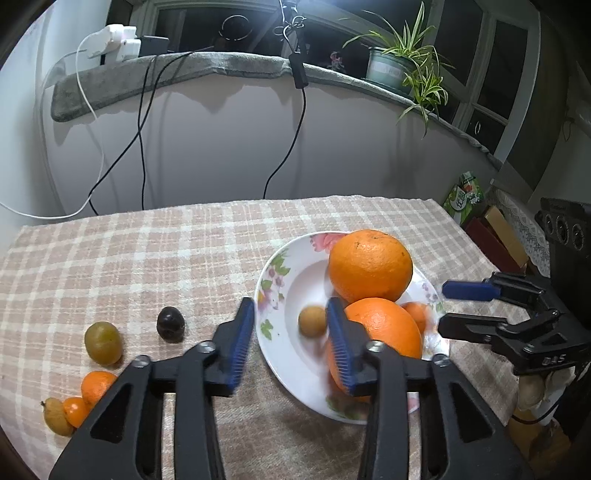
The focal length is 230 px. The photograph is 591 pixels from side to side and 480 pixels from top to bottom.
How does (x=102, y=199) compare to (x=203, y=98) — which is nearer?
(x=203, y=98)

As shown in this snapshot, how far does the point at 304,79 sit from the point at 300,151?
0.524 ft

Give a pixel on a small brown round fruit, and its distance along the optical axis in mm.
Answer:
[312, 321], 156 mm

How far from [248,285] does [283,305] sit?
46mm

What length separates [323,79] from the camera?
0.329 metres

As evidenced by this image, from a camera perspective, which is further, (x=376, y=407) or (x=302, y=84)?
(x=302, y=84)

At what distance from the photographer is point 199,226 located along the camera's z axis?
0.793ft

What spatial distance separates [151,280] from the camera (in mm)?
178

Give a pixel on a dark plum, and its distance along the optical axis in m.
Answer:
(170, 323), 0.139 m

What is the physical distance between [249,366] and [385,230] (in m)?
0.261

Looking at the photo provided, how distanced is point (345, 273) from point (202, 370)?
124mm

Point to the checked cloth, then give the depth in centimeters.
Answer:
(147, 266), 18.6 centimeters

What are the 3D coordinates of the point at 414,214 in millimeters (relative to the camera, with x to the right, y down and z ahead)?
(231, -58, 378)

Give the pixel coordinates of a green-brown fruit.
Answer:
(103, 342)

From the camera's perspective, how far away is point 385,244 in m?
0.165

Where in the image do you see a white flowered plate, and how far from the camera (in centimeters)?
(291, 280), 18.9 centimeters

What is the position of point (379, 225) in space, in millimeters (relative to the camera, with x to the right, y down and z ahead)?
(131, -29, 319)

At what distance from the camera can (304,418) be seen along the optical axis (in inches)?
4.87

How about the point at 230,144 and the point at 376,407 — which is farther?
the point at 230,144

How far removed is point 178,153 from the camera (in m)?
0.350

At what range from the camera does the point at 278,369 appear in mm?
122

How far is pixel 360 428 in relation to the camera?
119mm
